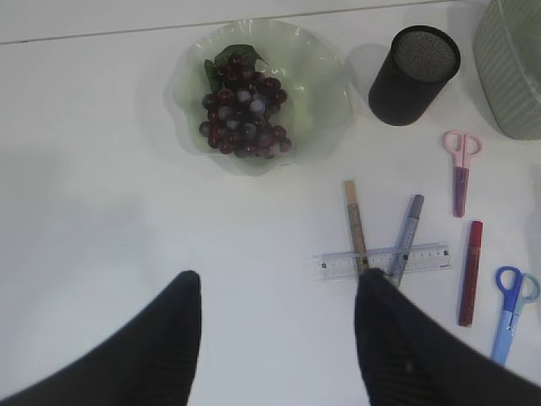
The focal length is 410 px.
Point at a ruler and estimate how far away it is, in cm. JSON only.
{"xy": [428, 257], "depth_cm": 50.6}
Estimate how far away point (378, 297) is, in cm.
9.9
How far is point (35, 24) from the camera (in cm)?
59.3
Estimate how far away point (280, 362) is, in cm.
46.0
